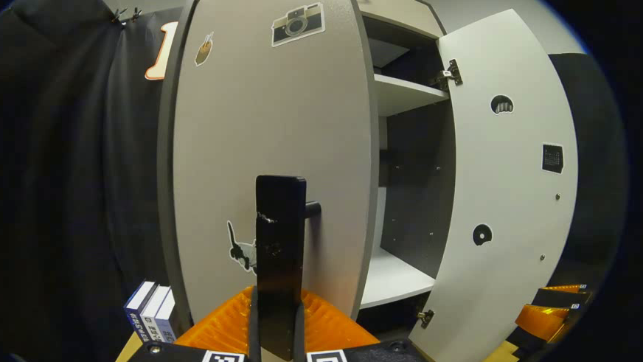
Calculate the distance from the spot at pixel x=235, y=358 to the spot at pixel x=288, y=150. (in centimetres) 13
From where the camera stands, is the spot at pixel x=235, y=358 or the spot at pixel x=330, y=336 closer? spot at pixel x=235, y=358
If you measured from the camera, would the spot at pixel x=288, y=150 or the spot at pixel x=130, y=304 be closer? spot at pixel x=288, y=150
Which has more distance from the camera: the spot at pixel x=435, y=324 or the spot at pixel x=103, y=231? spot at pixel x=103, y=231
